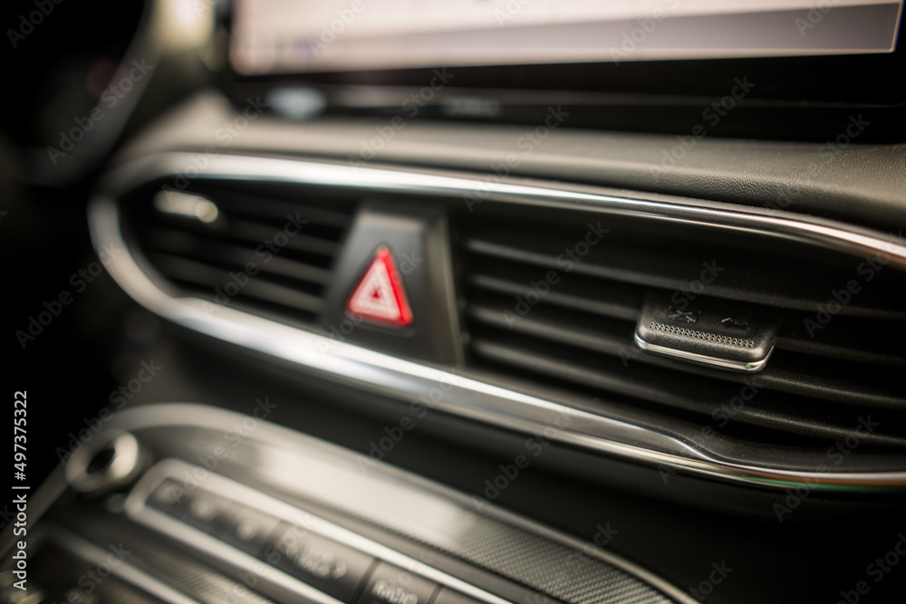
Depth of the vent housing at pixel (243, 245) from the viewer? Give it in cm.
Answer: About 29.2 centimetres.
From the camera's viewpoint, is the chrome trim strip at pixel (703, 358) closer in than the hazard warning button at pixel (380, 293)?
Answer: Yes.
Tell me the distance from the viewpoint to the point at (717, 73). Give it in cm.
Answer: About 20.7 centimetres.
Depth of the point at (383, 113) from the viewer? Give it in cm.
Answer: About 26.6 centimetres.
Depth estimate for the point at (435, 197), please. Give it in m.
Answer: About 0.230 metres.
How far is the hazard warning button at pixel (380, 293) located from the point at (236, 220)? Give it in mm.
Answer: About 84 millimetres.
